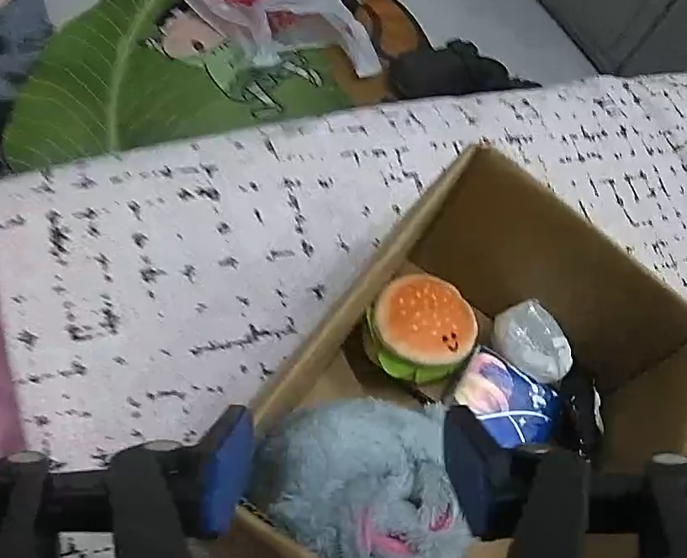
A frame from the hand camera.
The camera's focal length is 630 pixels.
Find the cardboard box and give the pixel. (643, 291)
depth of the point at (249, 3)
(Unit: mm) Approximately 995 mm.
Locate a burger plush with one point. (425, 329)
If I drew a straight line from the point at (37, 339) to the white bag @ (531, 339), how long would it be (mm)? Approximately 231 mm.
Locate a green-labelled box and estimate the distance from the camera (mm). No green-labelled box visible.
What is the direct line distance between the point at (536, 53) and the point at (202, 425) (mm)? Approximately 1365 mm.
